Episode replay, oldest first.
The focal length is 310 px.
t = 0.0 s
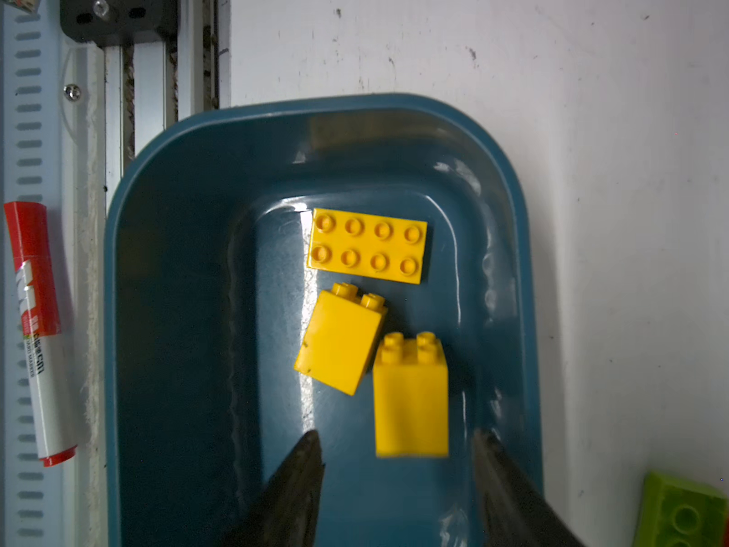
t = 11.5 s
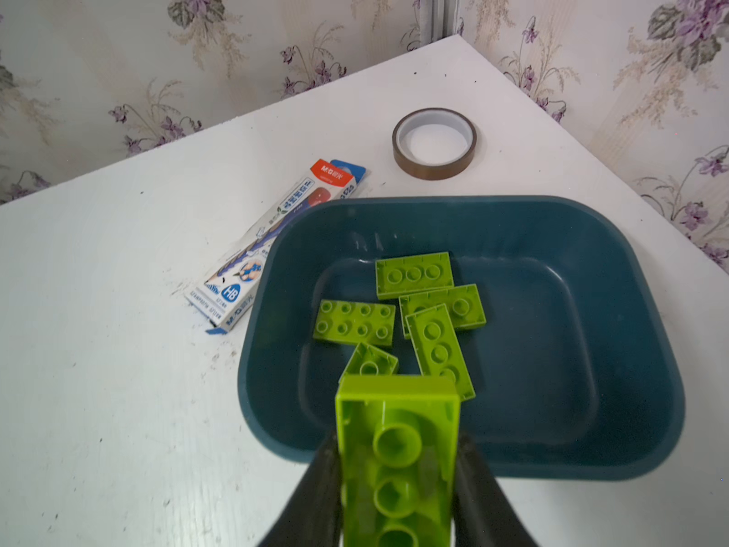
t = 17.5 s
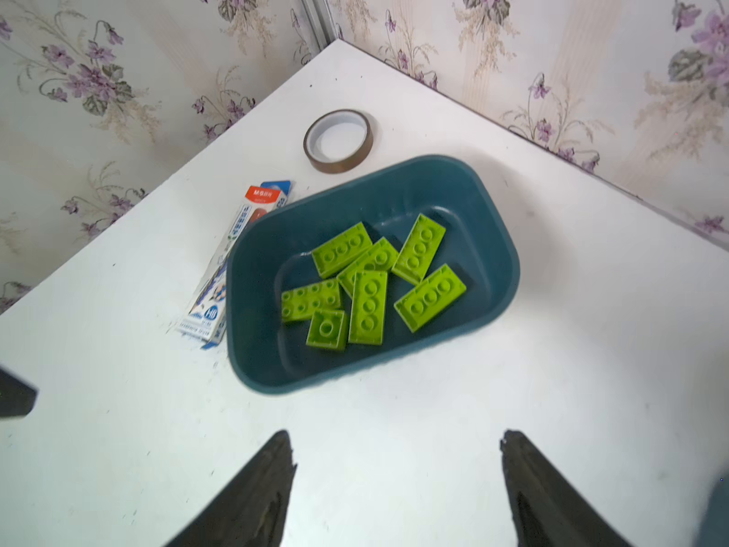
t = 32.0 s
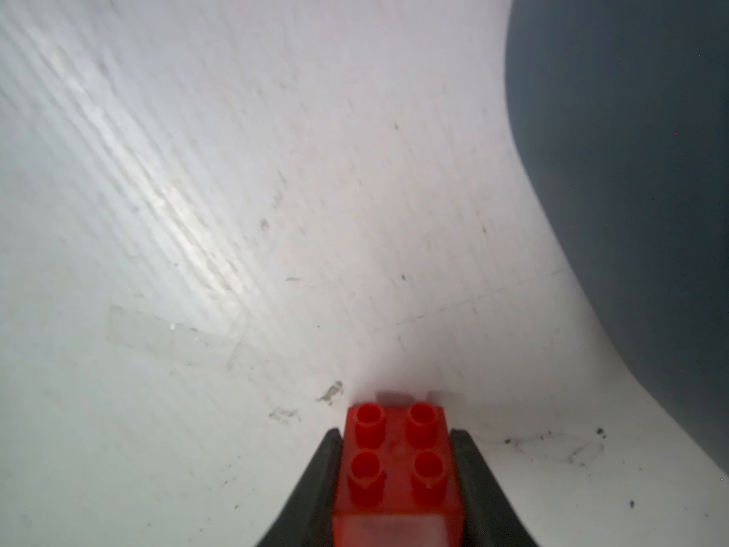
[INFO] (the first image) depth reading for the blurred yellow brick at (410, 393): 13.0 cm
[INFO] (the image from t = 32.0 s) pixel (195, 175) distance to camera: 7.9 cm
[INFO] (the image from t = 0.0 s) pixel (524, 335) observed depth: 10.3 cm
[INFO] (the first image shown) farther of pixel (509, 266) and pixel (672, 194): pixel (672, 194)
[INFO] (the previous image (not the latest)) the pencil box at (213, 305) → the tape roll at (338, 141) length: 24.8 cm
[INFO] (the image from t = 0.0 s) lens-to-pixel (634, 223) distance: 15.3 cm
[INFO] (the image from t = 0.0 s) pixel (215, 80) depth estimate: 20.4 cm
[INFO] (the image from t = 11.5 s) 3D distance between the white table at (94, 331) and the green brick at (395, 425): 33.4 cm
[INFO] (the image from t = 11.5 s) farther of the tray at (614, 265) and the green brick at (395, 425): the tray
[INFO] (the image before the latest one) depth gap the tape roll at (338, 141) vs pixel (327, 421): 13.7 cm
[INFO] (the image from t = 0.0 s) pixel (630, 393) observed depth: 15.2 cm
